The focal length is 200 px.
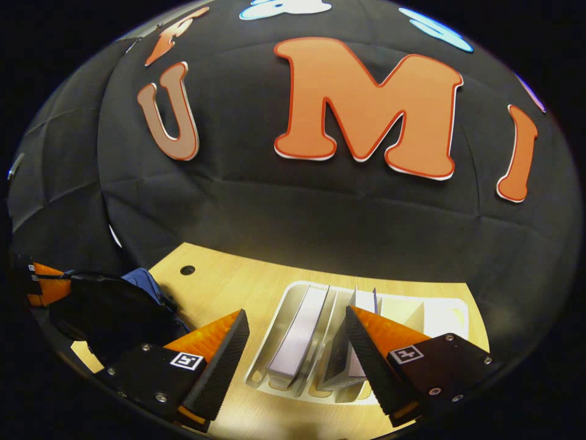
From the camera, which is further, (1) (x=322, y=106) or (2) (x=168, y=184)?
(2) (x=168, y=184)

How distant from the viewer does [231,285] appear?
0.53 metres

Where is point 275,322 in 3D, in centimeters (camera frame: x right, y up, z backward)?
(-2.8, -19.4, -28.7)

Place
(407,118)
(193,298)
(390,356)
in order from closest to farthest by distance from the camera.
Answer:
(390,356)
(407,118)
(193,298)

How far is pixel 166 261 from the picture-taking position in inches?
23.73

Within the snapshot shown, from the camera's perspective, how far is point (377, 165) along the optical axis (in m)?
0.35

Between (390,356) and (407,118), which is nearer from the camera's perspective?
(390,356)

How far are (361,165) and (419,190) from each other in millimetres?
144

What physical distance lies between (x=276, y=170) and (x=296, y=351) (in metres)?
0.39

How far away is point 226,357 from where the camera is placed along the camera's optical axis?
79mm

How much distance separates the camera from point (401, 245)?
0.46 metres

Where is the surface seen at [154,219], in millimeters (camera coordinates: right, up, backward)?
(-539, 5, -625)

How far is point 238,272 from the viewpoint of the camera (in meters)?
0.58

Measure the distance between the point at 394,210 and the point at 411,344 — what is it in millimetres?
389

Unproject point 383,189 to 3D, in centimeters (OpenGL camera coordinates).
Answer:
(19.2, 7.4, -38.4)

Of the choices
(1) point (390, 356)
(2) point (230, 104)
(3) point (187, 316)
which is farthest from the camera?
(3) point (187, 316)

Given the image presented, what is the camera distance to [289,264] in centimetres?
62.4

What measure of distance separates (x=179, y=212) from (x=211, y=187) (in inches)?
7.78

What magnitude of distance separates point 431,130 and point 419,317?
1.314ft

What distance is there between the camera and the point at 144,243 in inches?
26.33

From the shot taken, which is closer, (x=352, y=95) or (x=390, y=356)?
(x=390, y=356)

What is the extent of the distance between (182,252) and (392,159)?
75.5cm

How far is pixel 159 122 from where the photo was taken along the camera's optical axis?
1.270ft
